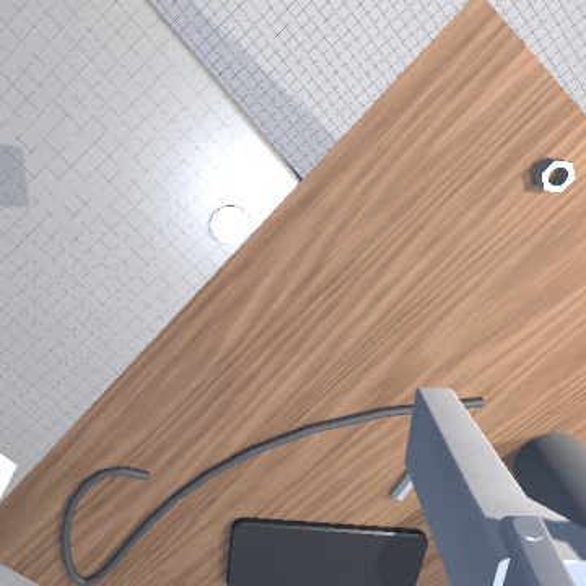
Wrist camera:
the nut depth along approach from the fingertips	19.8 cm
Wrist image vertical direction from the gripper axis for the phone	down
the coin offset from fingertips along pointing direction	19.9 cm
TCP correction for the nut	18.6 cm to the right / 1.9 cm up
